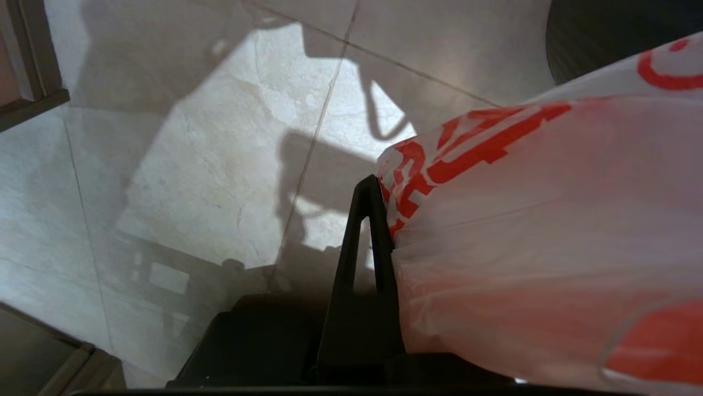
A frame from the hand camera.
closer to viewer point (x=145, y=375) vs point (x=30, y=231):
point (x=30, y=231)
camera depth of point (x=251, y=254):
52.3cm
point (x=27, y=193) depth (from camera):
55.2cm
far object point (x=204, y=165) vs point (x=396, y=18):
point (x=204, y=165)
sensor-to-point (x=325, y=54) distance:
33.9cm
